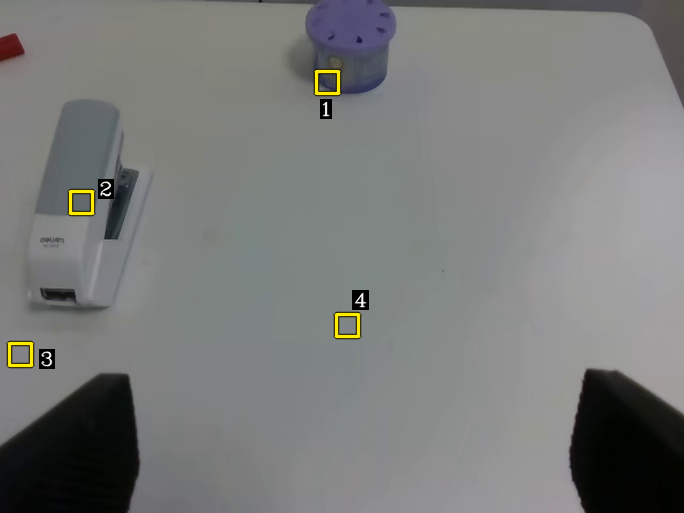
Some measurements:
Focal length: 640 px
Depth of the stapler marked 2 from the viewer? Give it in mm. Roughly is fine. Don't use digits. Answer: four hundred two millimetres
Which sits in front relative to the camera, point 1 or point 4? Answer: point 4
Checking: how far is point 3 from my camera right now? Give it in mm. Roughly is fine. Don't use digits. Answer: four hundred eighteen millimetres
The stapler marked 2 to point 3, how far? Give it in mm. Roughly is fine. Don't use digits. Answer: one hundred seven millimetres
